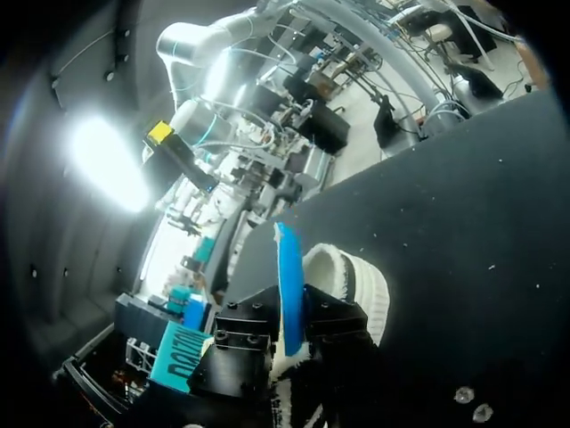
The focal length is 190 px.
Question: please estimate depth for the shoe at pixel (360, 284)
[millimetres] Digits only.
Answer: 115

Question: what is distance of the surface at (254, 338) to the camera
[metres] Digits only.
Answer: 0.067

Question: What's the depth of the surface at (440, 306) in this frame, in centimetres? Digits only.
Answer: 8.2

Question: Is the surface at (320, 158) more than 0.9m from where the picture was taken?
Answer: yes

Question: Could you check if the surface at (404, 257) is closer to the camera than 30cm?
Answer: yes

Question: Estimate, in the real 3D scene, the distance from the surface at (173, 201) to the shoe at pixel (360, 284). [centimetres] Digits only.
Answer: 143.3

